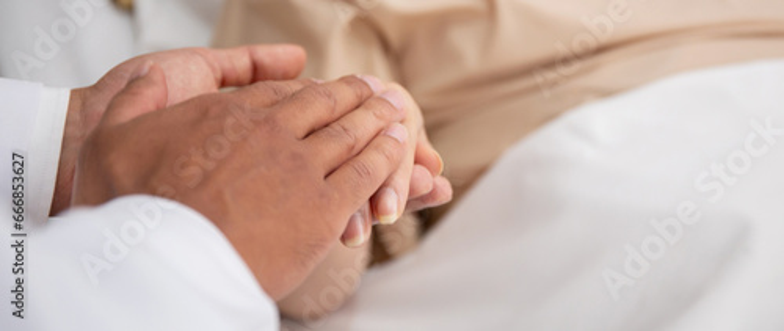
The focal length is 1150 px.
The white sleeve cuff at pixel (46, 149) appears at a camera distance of 64.1 cm.
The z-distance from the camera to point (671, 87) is 76.8 cm.
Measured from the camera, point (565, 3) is 82.2 cm away.
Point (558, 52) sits 81.5 cm from the camera.
